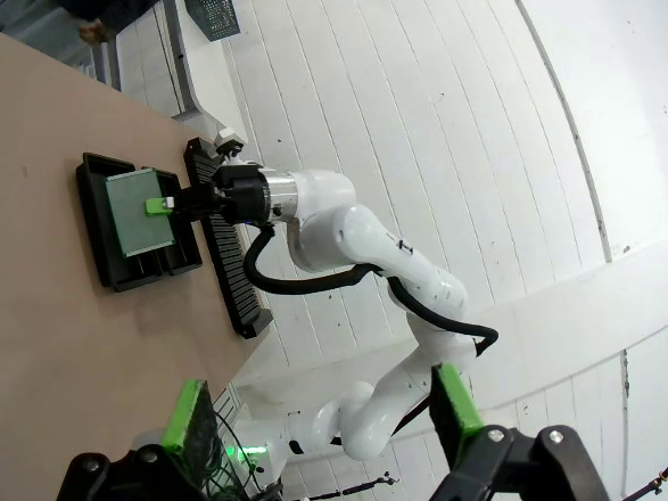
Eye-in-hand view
In camera coordinates, the spot at (126, 385) has a depth of 1.5 ft.
The camera's distance to the spot at (184, 133) comes out to 3.0 ft.
Of the spot at (199, 206) and the spot at (438, 97), the one farther from the camera is the spot at (438, 97).
Measured from the camera, the spot at (401, 467) is 6.9 ft away.
Going straight from the spot at (126, 385) to the spot at (401, 467) covers 6.8 ft.
